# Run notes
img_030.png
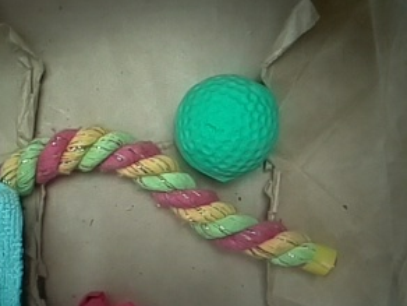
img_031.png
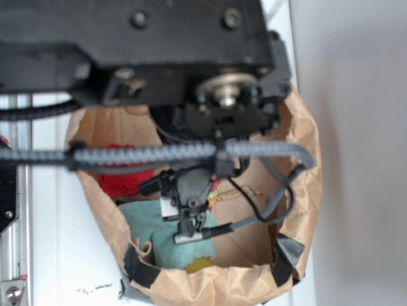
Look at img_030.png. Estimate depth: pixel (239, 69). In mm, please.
About 216 millimetres from the camera.
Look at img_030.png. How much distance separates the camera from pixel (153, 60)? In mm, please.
210 millimetres or so.
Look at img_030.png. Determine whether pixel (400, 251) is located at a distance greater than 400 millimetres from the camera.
No
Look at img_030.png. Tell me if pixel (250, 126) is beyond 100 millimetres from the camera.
Yes
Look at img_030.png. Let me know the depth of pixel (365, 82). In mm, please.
Close to 220 millimetres.
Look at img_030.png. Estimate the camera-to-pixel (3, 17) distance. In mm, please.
Roughly 190 millimetres from the viewpoint.
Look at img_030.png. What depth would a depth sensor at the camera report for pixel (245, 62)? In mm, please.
Pixel (245, 62) sits about 217 millimetres away.
